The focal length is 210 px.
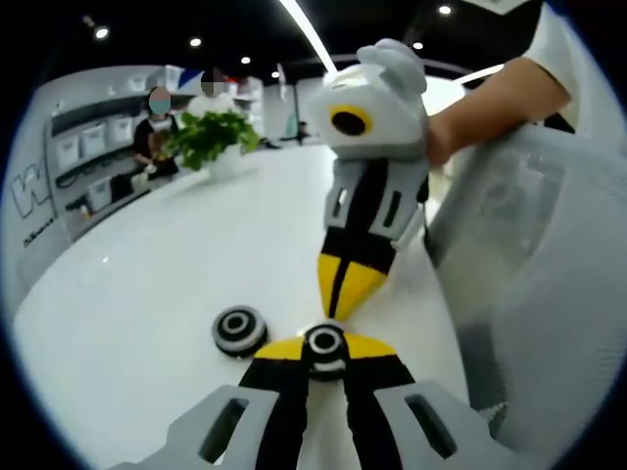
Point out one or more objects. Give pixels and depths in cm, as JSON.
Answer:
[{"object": "wheel", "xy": [325, 346], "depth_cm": 12.1}]

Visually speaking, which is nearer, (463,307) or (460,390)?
(460,390)

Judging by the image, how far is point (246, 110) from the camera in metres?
3.38

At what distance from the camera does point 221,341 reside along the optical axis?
4.86 inches

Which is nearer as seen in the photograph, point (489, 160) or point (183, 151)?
point (489, 160)

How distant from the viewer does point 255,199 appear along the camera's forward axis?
45.3 centimetres

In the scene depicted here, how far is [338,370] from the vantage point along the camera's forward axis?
0.354 feet

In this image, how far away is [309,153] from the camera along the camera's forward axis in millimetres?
1178

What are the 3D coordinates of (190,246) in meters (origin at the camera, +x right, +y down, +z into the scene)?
(-0.205, 0.008, 0.284)

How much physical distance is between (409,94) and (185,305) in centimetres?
26.3

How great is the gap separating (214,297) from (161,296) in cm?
7.8

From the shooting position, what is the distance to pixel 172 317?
6.28 inches

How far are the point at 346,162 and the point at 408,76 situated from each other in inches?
3.41

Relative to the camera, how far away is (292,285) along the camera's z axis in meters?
0.20

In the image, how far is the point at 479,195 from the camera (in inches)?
7.56

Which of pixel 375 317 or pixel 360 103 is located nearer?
pixel 360 103

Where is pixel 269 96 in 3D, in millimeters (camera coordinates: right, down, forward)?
(-1253, -3565, 4147)

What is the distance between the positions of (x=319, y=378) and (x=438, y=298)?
0.13 metres
